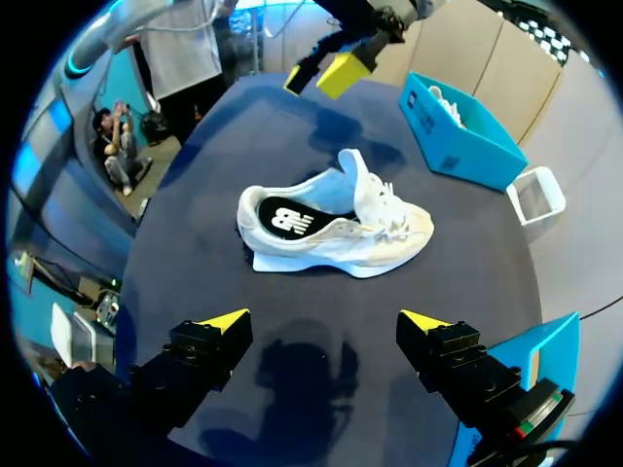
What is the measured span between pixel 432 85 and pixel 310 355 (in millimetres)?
830

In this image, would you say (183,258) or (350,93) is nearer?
(183,258)

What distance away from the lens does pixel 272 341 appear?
250mm

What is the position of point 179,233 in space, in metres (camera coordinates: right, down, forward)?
(-0.267, -0.009, 0.306)

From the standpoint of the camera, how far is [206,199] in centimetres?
34.2

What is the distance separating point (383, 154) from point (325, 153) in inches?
5.31

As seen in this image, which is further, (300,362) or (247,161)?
(247,161)

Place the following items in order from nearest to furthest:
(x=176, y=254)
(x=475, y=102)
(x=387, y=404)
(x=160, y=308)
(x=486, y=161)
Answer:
(x=387, y=404) < (x=160, y=308) < (x=176, y=254) < (x=486, y=161) < (x=475, y=102)

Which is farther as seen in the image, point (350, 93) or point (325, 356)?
point (350, 93)

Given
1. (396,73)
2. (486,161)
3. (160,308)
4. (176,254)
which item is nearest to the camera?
(160,308)

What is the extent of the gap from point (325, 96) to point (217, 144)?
381mm

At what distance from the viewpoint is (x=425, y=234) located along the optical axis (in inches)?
11.05

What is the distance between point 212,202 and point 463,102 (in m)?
0.87

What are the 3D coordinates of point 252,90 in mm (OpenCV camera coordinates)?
(-266, -540, 569)

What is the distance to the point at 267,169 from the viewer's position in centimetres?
38.4

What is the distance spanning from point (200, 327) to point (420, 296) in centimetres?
30.8

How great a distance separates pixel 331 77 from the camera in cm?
14.0

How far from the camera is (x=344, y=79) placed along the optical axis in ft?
0.48

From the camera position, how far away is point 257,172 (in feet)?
1.24

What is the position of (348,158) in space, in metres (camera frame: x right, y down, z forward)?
(0.025, -0.086, 0.204)

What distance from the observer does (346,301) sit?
284mm

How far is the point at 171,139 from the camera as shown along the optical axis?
1569mm

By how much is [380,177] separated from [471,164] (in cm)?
25.0
